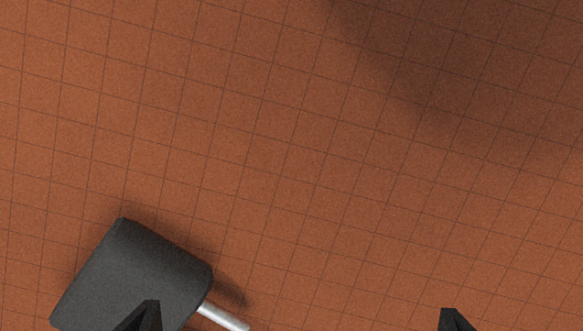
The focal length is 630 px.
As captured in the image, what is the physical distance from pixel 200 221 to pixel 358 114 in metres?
0.051

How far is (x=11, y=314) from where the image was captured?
7.37 inches

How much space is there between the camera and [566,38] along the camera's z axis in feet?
0.459

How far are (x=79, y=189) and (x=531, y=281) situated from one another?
124mm

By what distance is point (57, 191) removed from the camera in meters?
0.166

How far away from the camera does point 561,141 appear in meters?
0.152

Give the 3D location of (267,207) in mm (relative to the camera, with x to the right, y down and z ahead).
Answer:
(-6, 11, 165)

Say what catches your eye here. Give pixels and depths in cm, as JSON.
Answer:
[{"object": "plug", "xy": [134, 280], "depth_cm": 16.0}]

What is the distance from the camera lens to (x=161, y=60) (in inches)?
5.81

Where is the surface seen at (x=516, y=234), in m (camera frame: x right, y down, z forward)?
(0.059, 0.018, 0.165)

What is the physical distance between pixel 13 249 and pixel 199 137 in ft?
0.213

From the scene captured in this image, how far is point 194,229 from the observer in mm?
170

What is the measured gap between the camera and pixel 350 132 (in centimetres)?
15.4

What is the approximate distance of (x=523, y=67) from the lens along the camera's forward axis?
144 millimetres
